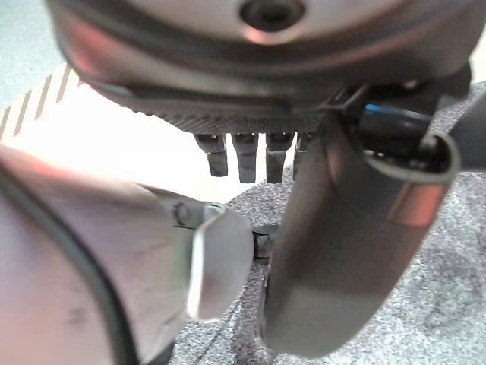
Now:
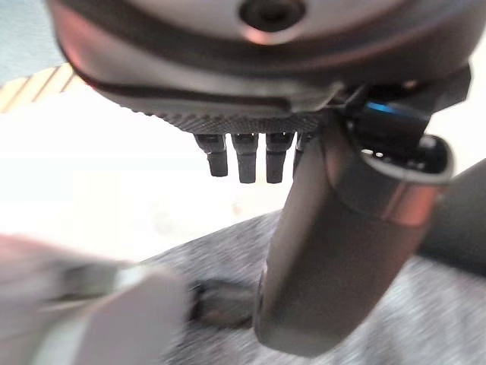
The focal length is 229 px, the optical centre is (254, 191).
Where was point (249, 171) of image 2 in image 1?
on the gripper
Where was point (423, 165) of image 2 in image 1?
on the gripper
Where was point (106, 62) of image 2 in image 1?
on the gripper
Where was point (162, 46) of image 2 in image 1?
on the gripper
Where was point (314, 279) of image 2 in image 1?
on the gripper
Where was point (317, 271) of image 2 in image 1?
on the gripper
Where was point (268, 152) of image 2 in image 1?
on the gripper
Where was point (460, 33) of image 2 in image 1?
on the gripper
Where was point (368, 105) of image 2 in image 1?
on the gripper
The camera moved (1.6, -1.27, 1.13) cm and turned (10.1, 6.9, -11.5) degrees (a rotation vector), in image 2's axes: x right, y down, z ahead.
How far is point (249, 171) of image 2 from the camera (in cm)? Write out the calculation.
Same point in image 1: it moves with the camera, so can't triangulate
Estimated depth ~ 17.5 cm
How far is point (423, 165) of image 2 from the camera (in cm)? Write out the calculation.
Same point in image 1: it moves with the camera, so can't triangulate
Estimated depth ~ 5.6 cm
